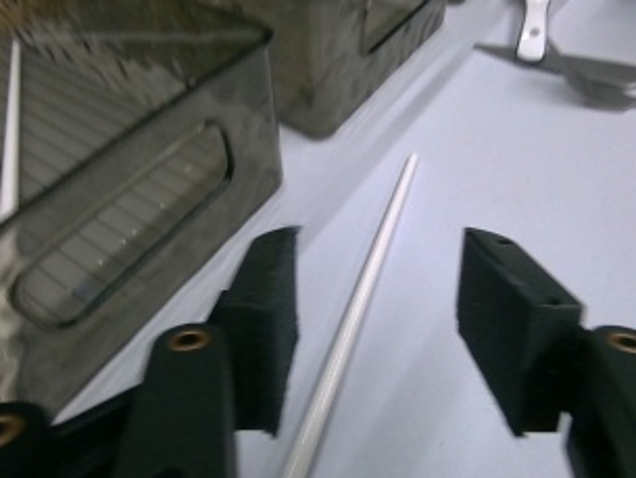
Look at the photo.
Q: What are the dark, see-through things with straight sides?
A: They are smoky, see-through plastic bins.
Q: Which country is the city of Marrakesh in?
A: Morocco
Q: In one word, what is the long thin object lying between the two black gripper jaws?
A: Stick
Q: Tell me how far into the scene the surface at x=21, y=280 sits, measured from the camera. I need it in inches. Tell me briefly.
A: 5.0 inches from the camera.
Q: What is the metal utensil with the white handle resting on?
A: It is resting on the white surface.
